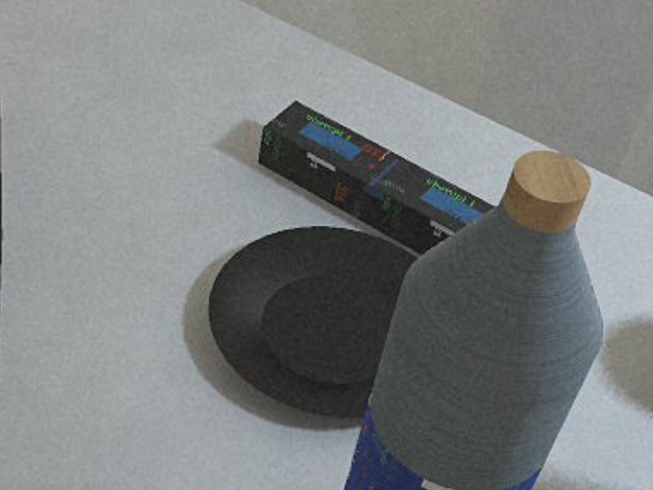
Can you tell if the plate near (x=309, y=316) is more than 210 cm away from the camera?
no

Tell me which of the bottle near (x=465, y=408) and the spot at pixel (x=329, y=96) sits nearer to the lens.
bottle near (x=465, y=408)

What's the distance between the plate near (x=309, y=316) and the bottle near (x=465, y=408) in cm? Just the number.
31.4

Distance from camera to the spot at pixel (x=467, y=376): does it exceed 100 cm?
no

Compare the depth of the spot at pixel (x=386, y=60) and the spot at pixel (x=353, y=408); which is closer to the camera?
spot at pixel (x=353, y=408)

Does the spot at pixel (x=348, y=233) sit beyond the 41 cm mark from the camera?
yes

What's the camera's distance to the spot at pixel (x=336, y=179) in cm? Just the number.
91.5

